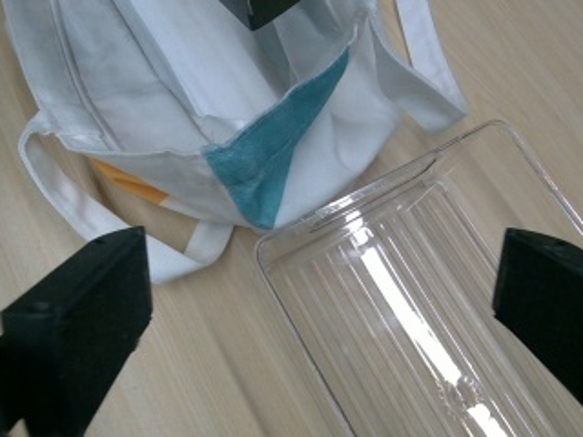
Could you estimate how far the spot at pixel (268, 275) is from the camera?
The spot at pixel (268, 275) is at a depth of 10.0 in.
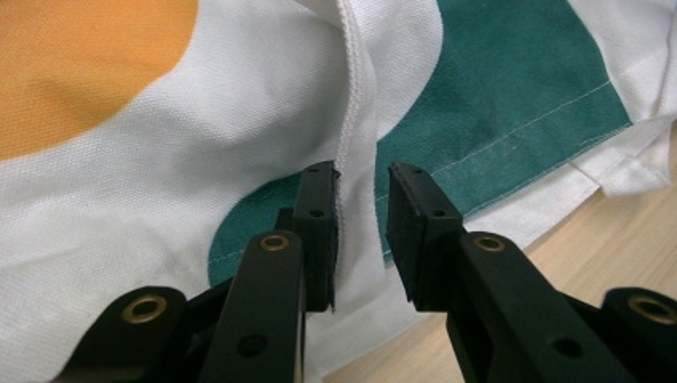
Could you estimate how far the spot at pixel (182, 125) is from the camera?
The spot at pixel (182, 125) is at a depth of 4.3 in.
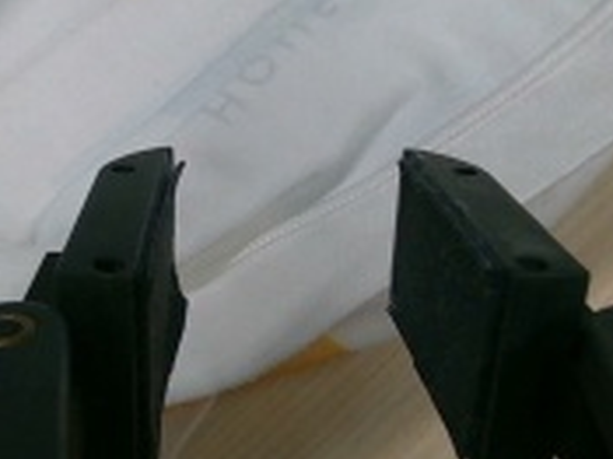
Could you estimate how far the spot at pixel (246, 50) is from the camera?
The spot at pixel (246, 50) is at a depth of 7.2 in.
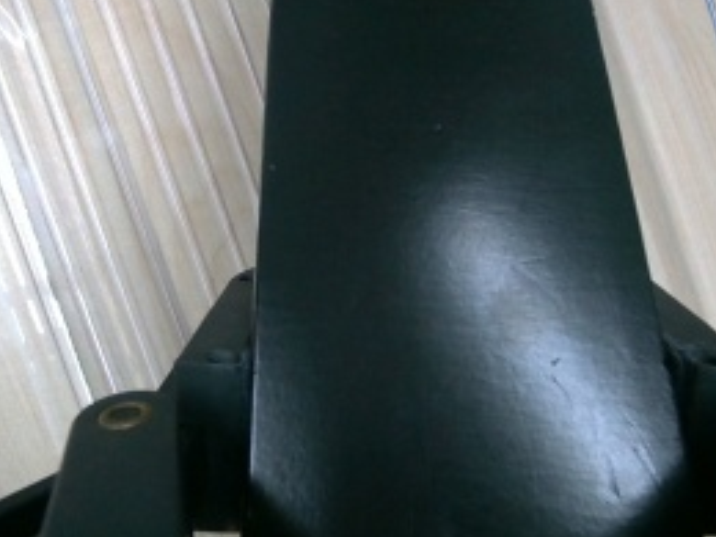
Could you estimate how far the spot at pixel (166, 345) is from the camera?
The spot at pixel (166, 345) is at a depth of 6.5 in.
